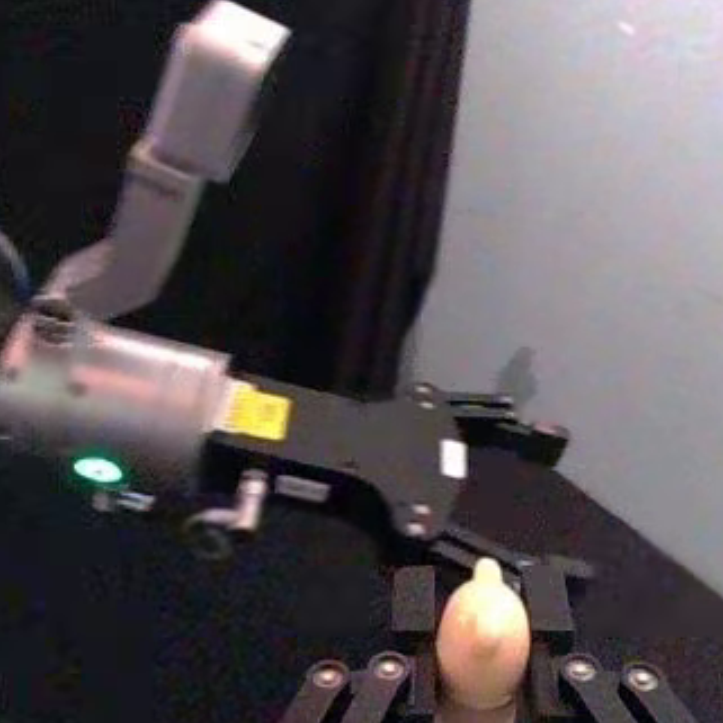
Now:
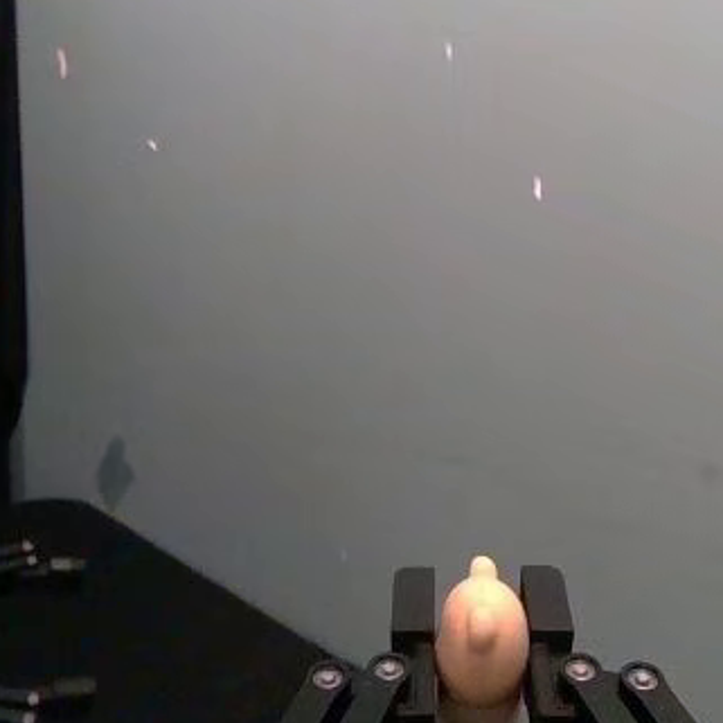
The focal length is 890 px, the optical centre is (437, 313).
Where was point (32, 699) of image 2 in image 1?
[522, 564]
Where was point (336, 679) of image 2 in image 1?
on the gripper
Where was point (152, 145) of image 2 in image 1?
[624, 26]
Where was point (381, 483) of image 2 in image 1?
out of view
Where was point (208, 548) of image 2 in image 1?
[617, 478]
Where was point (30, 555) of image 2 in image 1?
[508, 409]
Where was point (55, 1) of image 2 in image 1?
out of view
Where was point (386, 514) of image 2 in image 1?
out of view
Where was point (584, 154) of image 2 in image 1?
out of view
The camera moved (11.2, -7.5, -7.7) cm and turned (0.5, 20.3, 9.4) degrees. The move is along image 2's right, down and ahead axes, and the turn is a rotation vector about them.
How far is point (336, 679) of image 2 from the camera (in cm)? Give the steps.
In image 1: it moves with the camera, so can't triangulate
Depth ≈ 13.6 cm
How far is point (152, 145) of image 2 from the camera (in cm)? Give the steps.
In image 1: (624, 26)
Lens distortion: small
Without the rotation = (624, 26) rotated by (-0.5, -20.3, -9.4) degrees = (258, 34)
Parallax in y = 34 − 145 = -111 px
Pixels from centre = 34 − 313 = -279 px
Depth = (focal length × move down − pixels from centre × move ahead) ÷ parallax = (890 × (-7.5) − (-279) × (-7.7)) ÷ (-111) = (-6675 − 2148.3) ÷ (-111) = -8823.3 ÷ (-111) = 79.5 cm
